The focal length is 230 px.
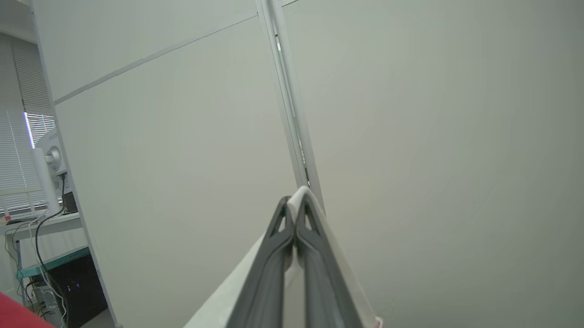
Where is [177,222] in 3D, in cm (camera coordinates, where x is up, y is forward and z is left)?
(-15.1, 83.4, 42.6)

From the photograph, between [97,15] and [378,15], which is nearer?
[378,15]

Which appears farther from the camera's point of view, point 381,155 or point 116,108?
point 116,108

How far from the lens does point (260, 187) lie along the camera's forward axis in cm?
75.6

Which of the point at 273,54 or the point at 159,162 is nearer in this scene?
the point at 273,54

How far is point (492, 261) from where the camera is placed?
2.020 feet

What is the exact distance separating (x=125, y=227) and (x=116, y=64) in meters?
0.632

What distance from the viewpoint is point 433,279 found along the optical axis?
65.5 cm

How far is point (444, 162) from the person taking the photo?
63.7 cm

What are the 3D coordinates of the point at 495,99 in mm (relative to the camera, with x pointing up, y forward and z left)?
(226, 594, -559)

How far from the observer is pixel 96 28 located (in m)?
0.827

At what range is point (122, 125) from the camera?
0.864 m

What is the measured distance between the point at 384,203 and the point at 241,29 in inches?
28.56

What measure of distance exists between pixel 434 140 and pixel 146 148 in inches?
38.77

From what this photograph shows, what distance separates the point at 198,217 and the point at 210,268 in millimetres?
191

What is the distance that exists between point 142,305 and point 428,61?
4.396 ft

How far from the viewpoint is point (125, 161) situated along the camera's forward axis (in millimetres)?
872

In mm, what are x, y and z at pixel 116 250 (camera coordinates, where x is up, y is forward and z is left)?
(-284, 908, 724)

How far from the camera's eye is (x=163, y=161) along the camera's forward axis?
831mm

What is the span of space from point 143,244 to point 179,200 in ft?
0.818

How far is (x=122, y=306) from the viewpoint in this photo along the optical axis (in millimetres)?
920
